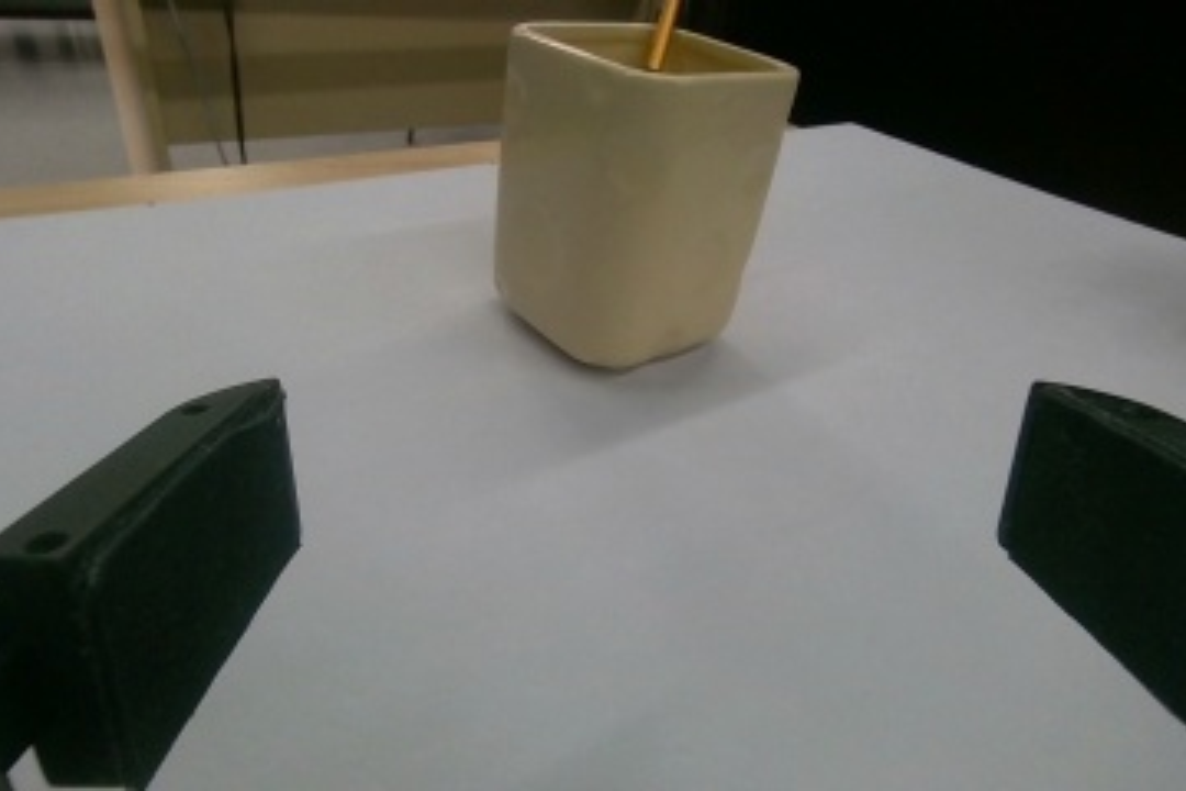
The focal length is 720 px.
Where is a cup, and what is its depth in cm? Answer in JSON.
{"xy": [637, 149], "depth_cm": 22.3}
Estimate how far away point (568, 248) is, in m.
0.256
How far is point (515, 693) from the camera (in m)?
0.169
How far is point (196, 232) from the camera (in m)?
0.341
